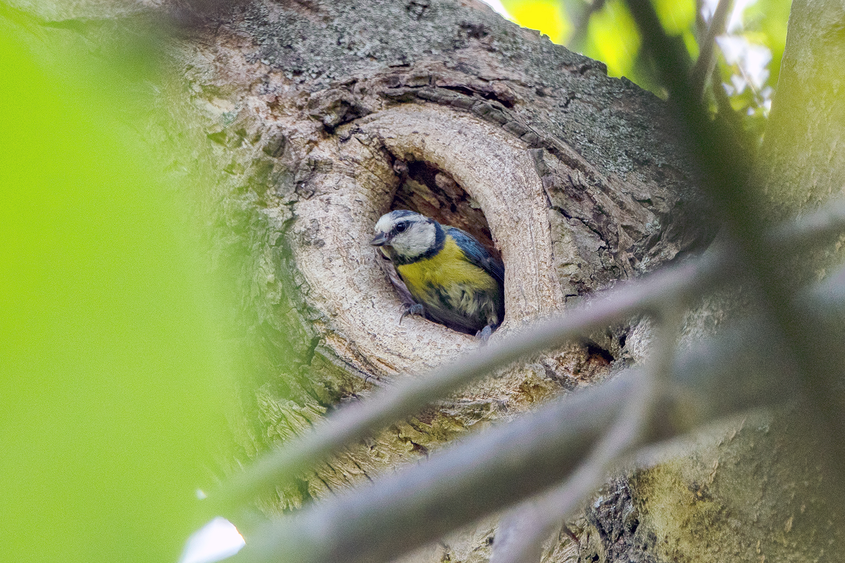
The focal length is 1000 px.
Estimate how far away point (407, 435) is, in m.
0.31
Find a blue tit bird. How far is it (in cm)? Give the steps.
Pixel: (444, 273)
Edges: (382, 215), (500, 323)
Size in the image = √((500 − 382)² + (323 − 215)²) = 160 px
Real size ≈ 7.2 cm
Distance from the camera = focal length × real size / size in the image = 1000 × 7.2 / 160 = 45.0 cm
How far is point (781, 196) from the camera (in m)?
0.24
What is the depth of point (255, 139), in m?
0.35
